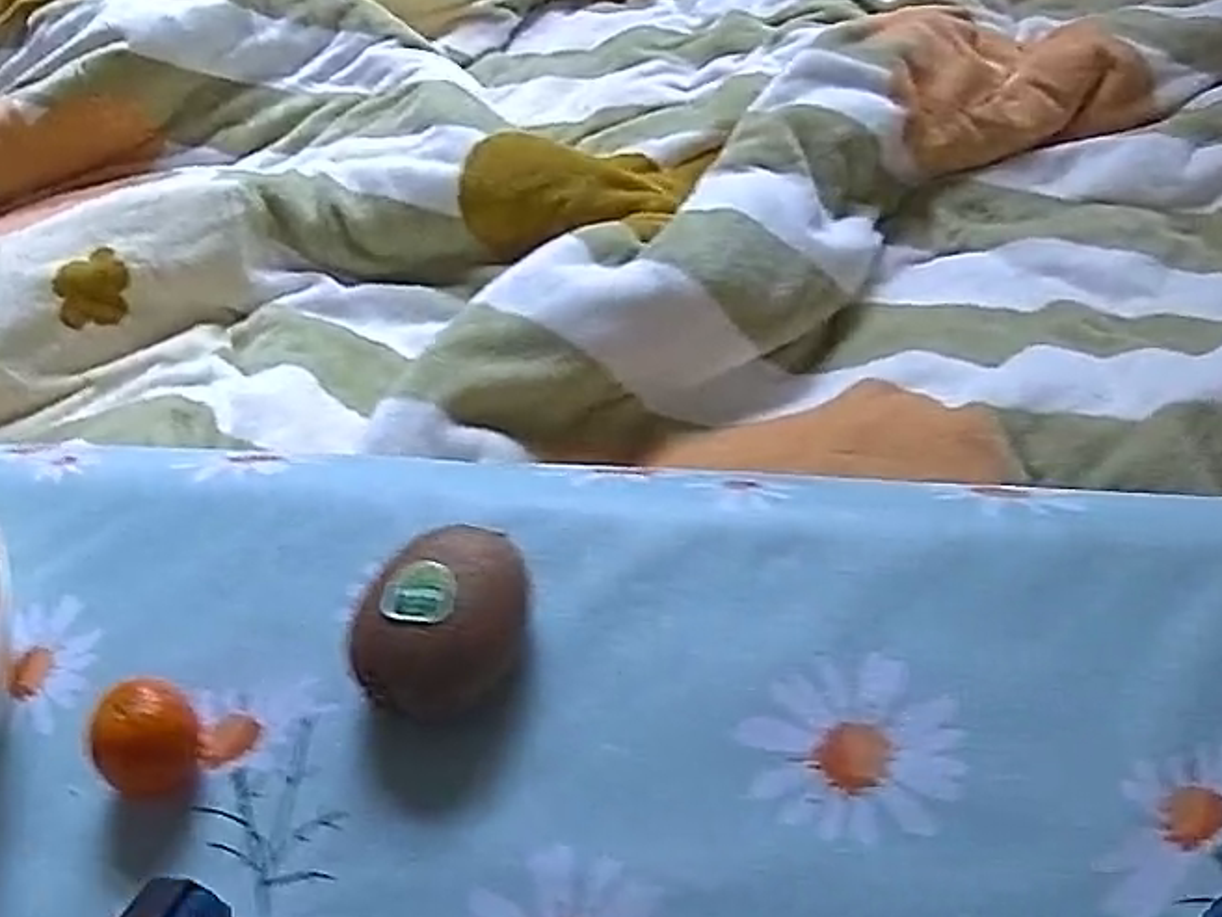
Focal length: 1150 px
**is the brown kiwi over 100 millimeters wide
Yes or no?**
No.

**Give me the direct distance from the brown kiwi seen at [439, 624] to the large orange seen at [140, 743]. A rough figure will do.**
101 millimeters.

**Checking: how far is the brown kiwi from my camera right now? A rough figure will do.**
316 millimeters.

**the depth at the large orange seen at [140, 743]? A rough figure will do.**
310 millimeters.

